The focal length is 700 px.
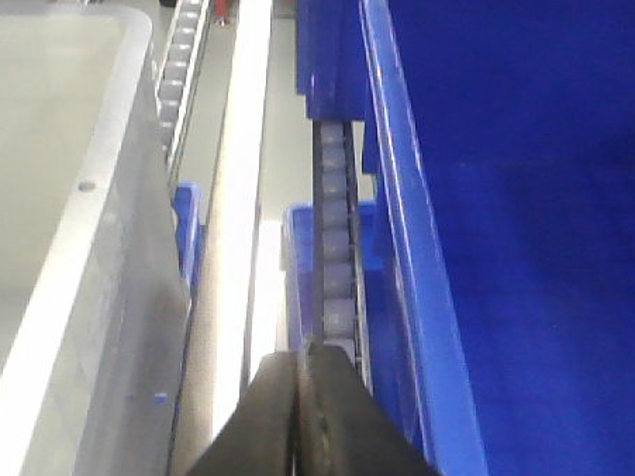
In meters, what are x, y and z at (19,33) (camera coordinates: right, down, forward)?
(-0.152, -0.105, 0.354)

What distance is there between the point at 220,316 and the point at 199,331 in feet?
0.057

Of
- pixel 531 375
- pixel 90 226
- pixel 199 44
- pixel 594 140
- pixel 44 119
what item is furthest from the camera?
pixel 199 44

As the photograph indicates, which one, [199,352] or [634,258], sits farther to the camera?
[634,258]

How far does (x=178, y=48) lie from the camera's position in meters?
0.761

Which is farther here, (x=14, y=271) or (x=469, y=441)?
(x=14, y=271)

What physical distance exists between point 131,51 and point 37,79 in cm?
7.1

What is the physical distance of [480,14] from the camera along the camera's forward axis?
1.712 feet

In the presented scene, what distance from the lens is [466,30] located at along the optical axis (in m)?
0.530

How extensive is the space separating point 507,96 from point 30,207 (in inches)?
14.69

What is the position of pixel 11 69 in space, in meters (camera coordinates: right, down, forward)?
(-0.161, -0.089, 0.368)

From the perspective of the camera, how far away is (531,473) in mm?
419

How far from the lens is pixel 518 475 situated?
0.418 metres

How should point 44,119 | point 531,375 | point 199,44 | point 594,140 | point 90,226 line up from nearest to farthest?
point 90,226, point 44,119, point 531,375, point 594,140, point 199,44

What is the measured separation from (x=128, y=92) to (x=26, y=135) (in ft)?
0.387

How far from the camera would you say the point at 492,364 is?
1.558ft

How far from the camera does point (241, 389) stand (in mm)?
439

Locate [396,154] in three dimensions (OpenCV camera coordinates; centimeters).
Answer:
(4.2, -4.5, 37.6)

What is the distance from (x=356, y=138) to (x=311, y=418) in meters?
0.568

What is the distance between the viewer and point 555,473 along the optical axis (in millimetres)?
420

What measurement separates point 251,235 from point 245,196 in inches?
1.65

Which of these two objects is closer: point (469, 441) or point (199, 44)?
point (469, 441)

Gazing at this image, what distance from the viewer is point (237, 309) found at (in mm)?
466
